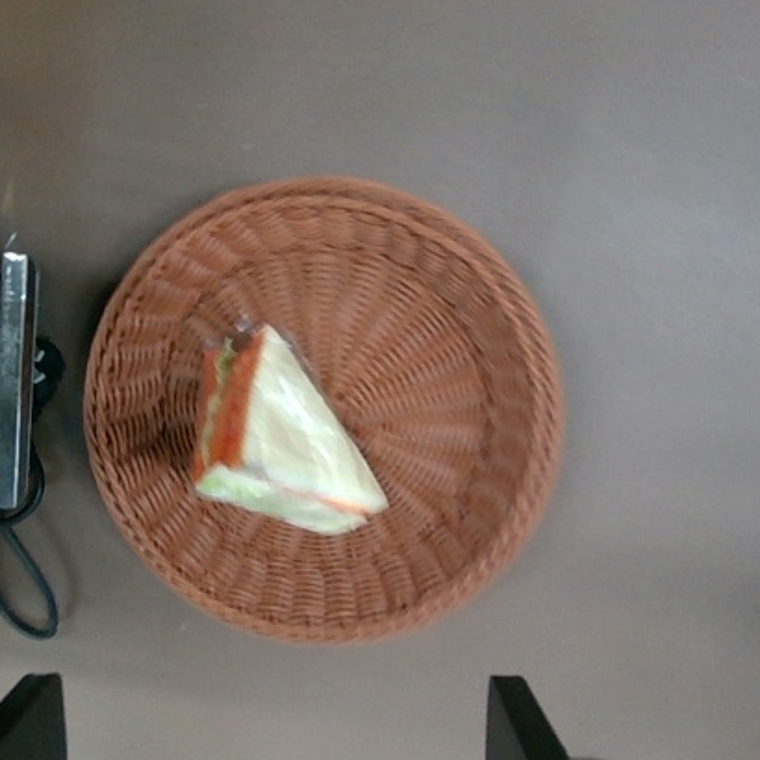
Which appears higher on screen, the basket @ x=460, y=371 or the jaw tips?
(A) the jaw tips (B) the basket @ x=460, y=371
(B)
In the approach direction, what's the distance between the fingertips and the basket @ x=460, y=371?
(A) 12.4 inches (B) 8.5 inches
(A)
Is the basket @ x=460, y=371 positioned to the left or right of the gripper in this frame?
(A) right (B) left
(A)
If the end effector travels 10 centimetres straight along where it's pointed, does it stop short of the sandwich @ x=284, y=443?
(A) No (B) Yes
(B)
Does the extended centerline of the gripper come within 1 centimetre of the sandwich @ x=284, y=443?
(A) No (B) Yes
(A)
